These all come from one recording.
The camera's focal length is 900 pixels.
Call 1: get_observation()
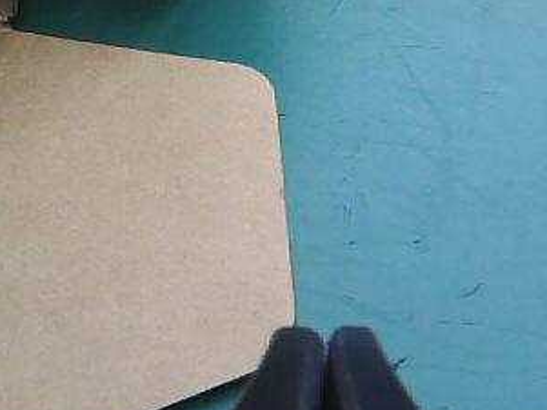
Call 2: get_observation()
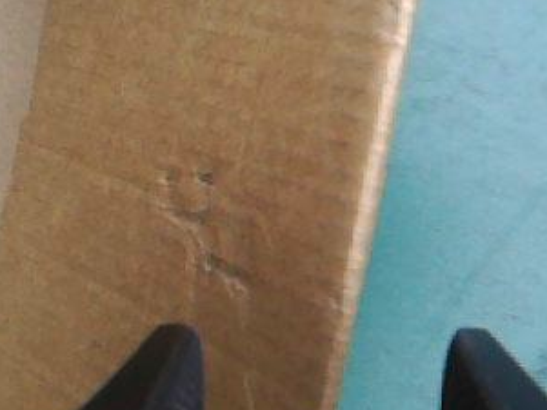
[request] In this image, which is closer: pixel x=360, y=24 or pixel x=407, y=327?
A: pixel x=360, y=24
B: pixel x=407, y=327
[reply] A
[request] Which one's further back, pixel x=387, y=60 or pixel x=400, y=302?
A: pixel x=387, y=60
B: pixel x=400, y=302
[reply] B
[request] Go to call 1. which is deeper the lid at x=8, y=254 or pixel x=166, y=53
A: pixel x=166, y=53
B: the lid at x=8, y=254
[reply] A
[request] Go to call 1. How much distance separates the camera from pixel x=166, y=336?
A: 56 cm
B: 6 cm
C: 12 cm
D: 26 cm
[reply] D
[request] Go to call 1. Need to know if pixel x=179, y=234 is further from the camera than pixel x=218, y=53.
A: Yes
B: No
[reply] B
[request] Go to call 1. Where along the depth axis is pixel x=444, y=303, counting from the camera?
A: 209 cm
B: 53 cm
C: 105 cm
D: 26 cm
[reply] D
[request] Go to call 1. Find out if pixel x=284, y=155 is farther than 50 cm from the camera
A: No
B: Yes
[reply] A
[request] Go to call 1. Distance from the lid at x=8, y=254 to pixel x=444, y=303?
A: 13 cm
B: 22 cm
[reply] A
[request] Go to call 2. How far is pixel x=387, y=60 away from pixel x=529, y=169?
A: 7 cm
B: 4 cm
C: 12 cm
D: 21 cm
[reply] C
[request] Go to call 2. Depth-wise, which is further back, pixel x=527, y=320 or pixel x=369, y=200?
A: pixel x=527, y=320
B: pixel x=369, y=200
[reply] A
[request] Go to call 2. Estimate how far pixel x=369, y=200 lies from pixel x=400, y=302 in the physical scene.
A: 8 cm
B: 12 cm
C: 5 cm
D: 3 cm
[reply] B
